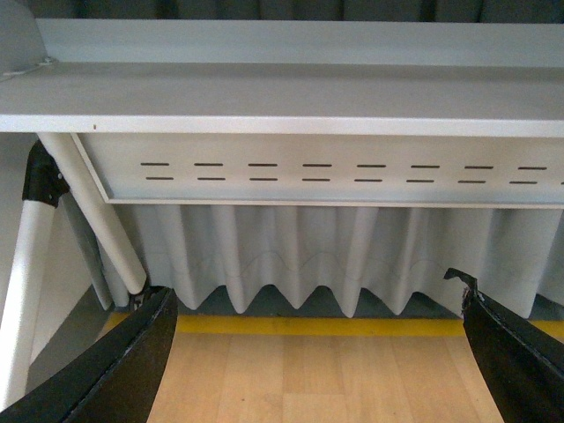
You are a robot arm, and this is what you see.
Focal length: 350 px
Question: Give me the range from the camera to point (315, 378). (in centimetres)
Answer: 69.5 cm

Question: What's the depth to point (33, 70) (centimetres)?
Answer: 51.3 cm

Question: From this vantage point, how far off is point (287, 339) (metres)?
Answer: 0.774 m

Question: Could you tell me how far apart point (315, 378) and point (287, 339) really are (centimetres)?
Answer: 10.8 cm

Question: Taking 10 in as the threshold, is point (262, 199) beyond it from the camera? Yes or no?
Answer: yes

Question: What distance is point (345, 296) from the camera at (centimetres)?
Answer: 77.5 cm

